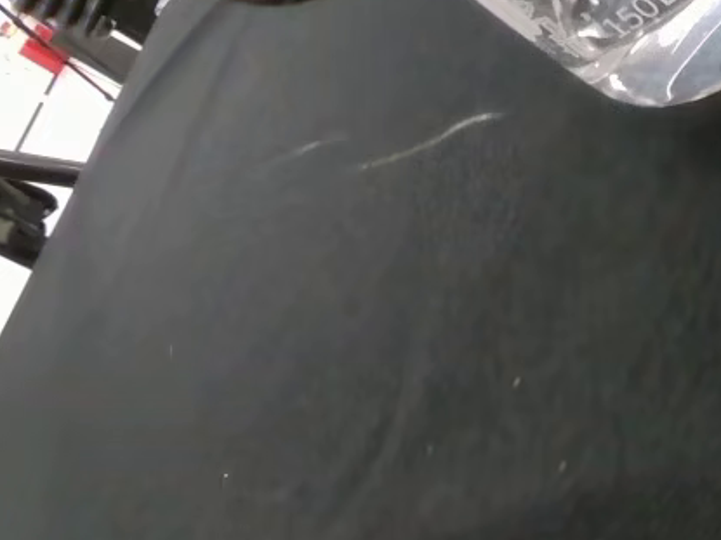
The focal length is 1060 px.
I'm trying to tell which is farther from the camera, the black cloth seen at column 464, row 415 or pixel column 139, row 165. pixel column 139, row 165
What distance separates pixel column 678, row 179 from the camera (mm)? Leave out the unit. 149
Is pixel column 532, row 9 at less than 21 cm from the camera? yes
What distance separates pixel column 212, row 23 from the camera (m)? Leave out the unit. 0.573
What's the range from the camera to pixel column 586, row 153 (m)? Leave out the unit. 0.174
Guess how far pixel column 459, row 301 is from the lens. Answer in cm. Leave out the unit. 18.7
